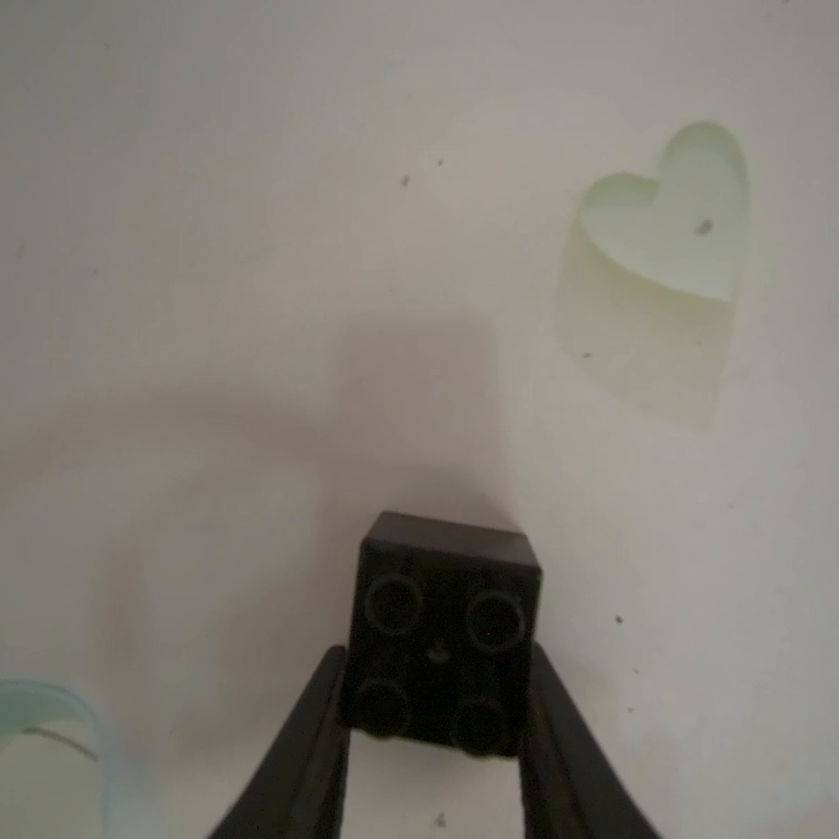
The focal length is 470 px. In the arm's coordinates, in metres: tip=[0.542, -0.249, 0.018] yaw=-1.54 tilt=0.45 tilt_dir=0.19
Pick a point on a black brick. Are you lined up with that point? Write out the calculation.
Black brick: pixel (445, 582)
Going straight down, the gripper lands at: (437, 672)
Error right in the picture ≈ 0.003 m
Error up in the picture ≈ 0.021 m
Picture right, in the arm's axes = (cos(yaw), sin(yaw)) = (cos(-1.54), sin(-1.54)) = (0.031, -1.000)
Picture up, in the arm's axes = (-sin(yaw), cos(yaw)) = (1.000, 0.031)
Move = error right · picture right + error up · picture up = 0.003 · (0.031, -1.000) + 0.021 · (1.000, 0.031) = (0.021, -0.002) m
New position = tip + move = (0.542, -0.249) + (0.021, -0.002) = (0.563, -0.251) m
Distance to move = √(0.021² + (-0.002)²) = 0.021 m
Lined up (within 0.02 m)? 0.021 ≥ 0.02, so no
